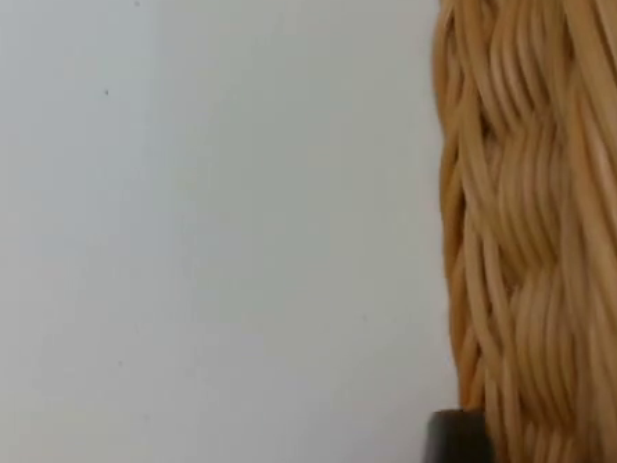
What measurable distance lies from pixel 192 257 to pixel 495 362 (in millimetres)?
54

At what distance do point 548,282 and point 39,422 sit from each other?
3.23 inches

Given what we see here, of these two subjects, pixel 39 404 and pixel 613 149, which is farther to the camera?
pixel 39 404

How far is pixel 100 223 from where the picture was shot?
0.14 meters

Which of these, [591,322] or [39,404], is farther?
[39,404]

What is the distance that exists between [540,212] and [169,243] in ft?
0.20

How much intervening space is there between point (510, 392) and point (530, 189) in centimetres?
3.0

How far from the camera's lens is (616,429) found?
0.344ft

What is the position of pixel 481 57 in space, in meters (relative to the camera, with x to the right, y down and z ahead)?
(0.028, -0.028, 0.138)

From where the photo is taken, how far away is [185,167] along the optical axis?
147 mm

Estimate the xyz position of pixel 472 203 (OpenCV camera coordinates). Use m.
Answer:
(0.026, -0.005, 0.134)

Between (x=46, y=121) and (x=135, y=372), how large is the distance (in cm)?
4.4

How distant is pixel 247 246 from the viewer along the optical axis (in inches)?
5.87

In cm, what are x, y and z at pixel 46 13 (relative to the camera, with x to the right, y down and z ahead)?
(-4.4, -3.7, 14.6)

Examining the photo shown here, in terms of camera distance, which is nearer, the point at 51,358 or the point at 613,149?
the point at 613,149

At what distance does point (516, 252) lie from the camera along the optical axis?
129 mm

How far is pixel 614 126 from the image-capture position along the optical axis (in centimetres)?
10.8

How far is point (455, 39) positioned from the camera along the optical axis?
14.6 centimetres

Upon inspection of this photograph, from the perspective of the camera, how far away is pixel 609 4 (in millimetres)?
109

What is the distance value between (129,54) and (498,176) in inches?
2.69

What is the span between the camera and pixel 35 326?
13.9 cm
